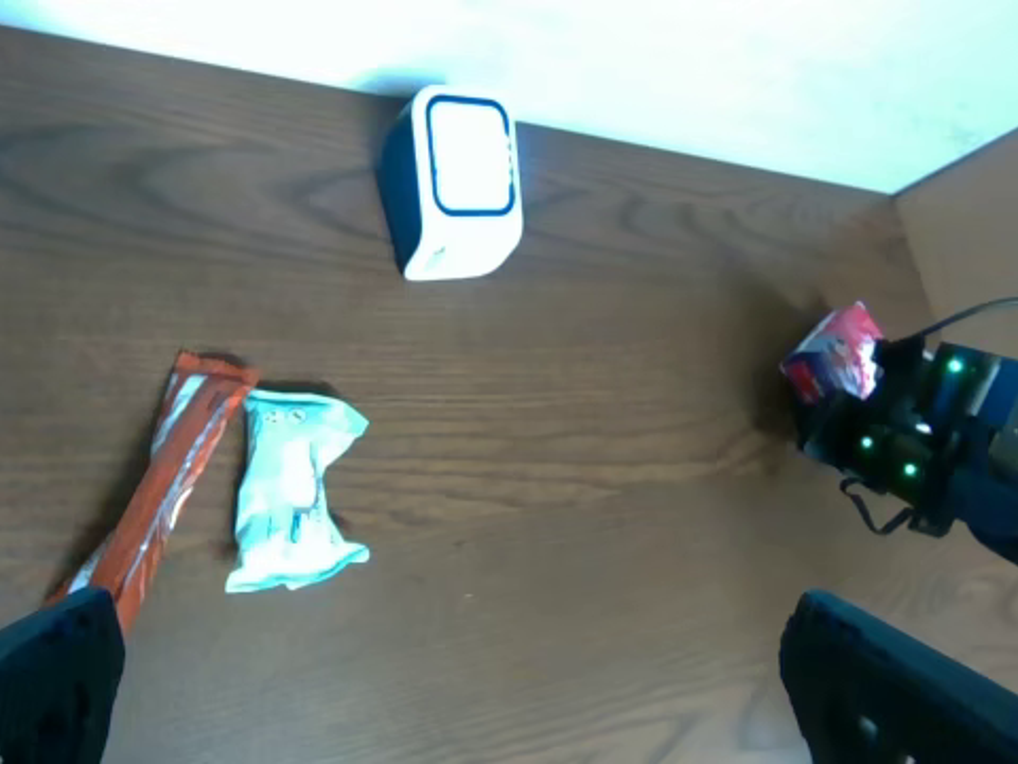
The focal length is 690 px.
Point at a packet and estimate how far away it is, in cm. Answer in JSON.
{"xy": [306, 425], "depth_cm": 41.9}
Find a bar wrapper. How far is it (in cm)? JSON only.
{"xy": [830, 368], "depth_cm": 63.1}
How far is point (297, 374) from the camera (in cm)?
46.7
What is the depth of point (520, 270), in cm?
59.1
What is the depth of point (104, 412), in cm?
40.2
